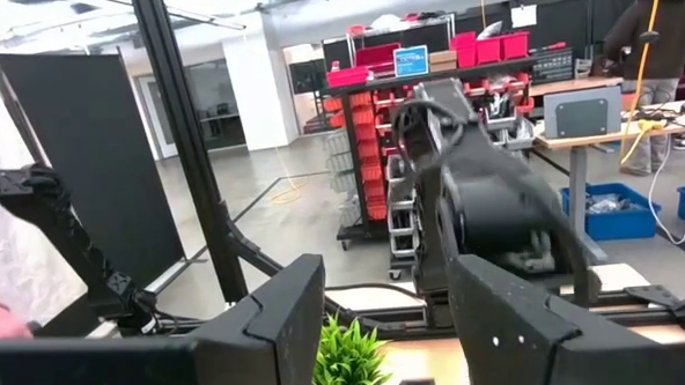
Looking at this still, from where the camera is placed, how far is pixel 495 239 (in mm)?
242

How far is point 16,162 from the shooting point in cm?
211.6

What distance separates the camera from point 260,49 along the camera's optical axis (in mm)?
5216

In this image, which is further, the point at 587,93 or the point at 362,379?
the point at 587,93

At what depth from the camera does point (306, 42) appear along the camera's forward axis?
5.295m

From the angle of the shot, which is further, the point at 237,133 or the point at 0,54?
the point at 237,133

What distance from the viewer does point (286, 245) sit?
10.468 ft

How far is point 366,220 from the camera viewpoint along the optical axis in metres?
2.945

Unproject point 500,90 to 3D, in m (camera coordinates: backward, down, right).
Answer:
(-2.047, -0.560, 0.870)

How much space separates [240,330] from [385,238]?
2.932 meters

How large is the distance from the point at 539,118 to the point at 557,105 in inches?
8.40

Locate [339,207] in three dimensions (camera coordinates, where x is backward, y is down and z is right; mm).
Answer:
(-3835, 155, -27)

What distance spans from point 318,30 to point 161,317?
16.706 ft

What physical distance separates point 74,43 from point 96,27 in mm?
307

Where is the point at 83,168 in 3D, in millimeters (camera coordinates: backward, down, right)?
(-2472, -159, -1692)

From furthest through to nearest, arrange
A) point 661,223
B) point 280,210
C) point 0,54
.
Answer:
point 280,210, point 661,223, point 0,54

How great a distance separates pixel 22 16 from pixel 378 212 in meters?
4.170

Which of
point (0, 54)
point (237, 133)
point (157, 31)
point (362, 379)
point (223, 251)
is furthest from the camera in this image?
point (237, 133)

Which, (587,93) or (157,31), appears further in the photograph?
(587,93)

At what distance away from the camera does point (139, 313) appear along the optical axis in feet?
2.447

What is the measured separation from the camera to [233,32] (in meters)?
5.264

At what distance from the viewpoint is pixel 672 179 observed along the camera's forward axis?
117.58 inches

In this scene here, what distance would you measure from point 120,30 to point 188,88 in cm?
487.6
